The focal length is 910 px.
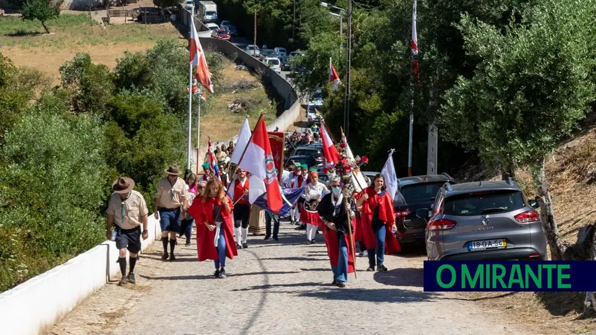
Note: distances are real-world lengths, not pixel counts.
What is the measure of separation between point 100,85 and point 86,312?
4182 centimetres

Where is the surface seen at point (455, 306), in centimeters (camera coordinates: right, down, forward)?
(209, 184, 1205)

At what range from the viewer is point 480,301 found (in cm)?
1264

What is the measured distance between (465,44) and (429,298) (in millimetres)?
5316

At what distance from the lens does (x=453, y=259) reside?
12.9m

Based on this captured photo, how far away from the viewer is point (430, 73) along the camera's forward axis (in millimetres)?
22688

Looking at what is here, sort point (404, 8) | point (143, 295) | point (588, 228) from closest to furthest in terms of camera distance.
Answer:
point (588, 228) → point (143, 295) → point (404, 8)

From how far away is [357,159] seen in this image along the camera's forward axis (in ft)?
52.7

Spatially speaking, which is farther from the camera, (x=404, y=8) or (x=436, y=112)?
(x=404, y=8)

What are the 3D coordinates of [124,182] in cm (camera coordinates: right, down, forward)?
(-260, 22, 1371)

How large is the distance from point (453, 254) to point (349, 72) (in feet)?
76.8

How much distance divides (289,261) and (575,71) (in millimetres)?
7177

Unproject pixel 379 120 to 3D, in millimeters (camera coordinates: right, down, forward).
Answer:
(3393, -1964, 37844)

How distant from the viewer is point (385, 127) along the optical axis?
3688cm

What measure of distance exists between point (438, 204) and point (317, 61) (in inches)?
2105

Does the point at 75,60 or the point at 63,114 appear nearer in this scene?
the point at 63,114

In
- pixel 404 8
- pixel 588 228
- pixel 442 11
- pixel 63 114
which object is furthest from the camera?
pixel 63 114

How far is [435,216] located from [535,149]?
192 cm

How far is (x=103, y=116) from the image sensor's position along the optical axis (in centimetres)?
4362

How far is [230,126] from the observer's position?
7112 cm

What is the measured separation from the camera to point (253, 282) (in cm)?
1449

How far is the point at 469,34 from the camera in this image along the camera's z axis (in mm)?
15398
